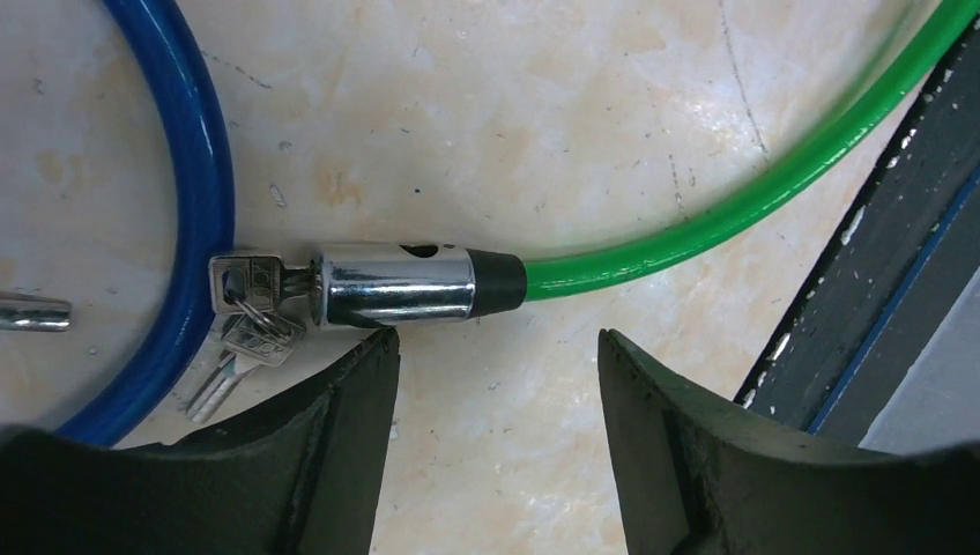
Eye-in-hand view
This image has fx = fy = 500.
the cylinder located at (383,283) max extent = 5.8 centimetres.
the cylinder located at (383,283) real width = 2.1 centimetres.
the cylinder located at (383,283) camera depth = 12.7 centimetres.
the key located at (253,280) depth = 12.4 centimetres.
